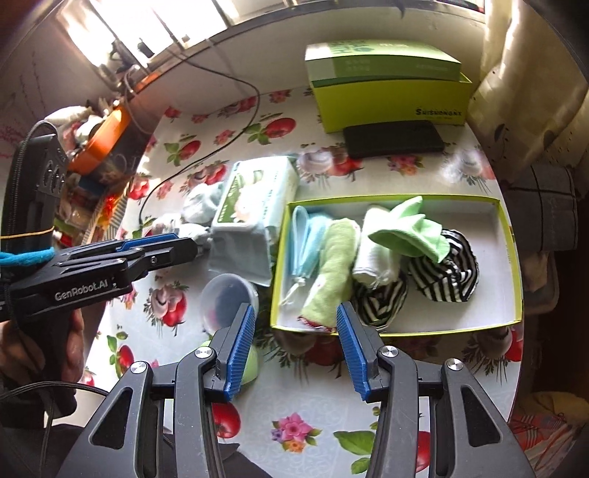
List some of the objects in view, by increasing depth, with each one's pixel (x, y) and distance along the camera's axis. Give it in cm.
- black striped cloth: [455, 279], 18.4 cm
- light green cloth: [406, 231], 18.5 cm
- green rolled towel: [332, 286], 20.0 cm
- white rolled cloth: [376, 265], 20.1 cm
- black striped cloth: [376, 307], 20.7 cm
- clear plastic cup: [220, 300], 23.1 cm
- tissue pack: [246, 224], 24.5 cm
- blue face mask: [307, 231], 26.1 cm
- yellow-green cardboard box: [341, 106], 30.4 cm
- black smartphone: [386, 138], 30.7 cm

